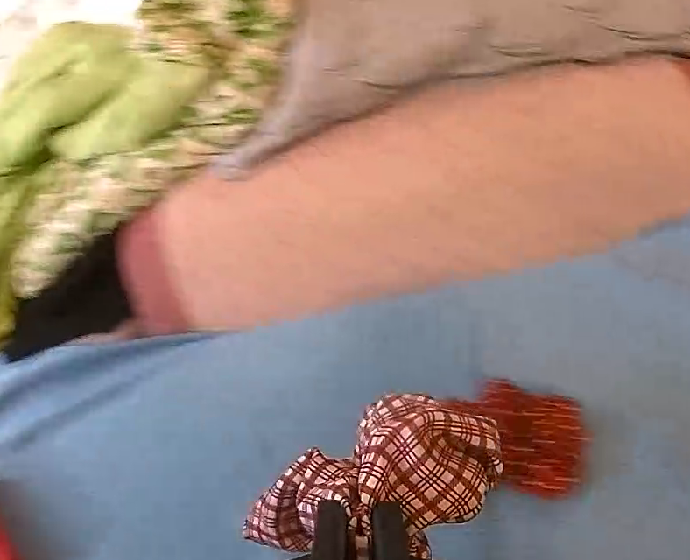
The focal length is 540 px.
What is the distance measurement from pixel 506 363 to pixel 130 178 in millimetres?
482

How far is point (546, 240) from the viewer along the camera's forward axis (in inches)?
20.99

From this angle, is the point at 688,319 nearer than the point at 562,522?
No

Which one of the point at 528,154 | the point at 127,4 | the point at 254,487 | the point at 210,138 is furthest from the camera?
the point at 127,4

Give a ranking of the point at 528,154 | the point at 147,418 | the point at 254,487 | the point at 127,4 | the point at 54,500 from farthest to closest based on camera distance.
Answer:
the point at 127,4
the point at 528,154
the point at 147,418
the point at 54,500
the point at 254,487

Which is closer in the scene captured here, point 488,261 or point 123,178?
point 488,261

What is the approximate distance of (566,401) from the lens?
0.28m

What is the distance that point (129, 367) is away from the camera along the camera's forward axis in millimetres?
584

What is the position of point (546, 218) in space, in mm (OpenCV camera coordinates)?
(207, -69, 529)

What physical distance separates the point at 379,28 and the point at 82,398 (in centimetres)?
51.4

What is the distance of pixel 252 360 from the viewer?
0.52m

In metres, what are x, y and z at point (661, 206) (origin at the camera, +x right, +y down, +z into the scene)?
(0.335, -0.092, 0.501)

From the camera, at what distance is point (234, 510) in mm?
322

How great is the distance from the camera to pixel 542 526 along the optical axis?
9.50 inches

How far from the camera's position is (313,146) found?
580 mm

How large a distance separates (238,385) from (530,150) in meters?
0.37

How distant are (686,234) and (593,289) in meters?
0.14

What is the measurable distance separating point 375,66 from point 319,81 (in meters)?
0.06

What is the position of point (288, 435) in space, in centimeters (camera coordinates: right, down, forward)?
(-4.2, 11.4, 38.3)

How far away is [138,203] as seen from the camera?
63.3cm

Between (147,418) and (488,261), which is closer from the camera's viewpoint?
(147,418)

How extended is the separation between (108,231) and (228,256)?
0.621 feet

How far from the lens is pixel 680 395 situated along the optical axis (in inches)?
11.24
